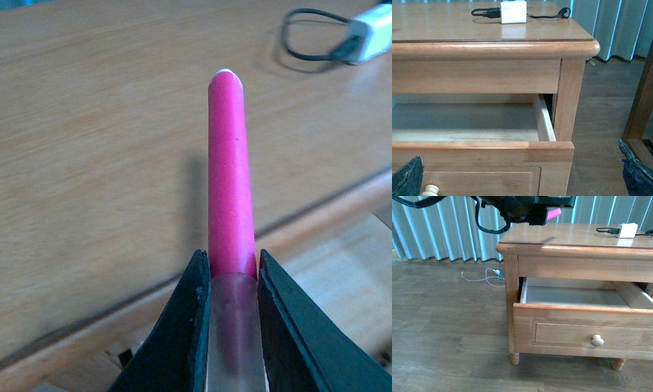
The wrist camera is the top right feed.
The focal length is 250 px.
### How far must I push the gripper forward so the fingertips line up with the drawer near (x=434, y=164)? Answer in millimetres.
163 mm

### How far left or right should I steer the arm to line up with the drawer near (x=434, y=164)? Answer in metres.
0.093 m left

